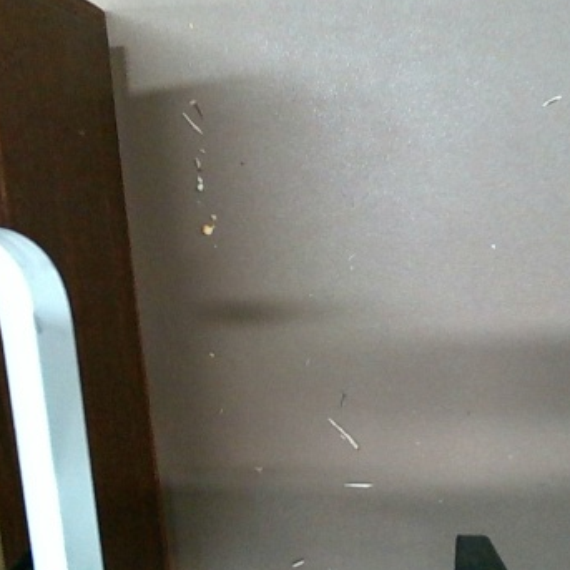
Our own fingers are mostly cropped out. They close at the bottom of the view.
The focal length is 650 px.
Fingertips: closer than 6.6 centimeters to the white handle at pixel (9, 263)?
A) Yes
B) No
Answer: B)
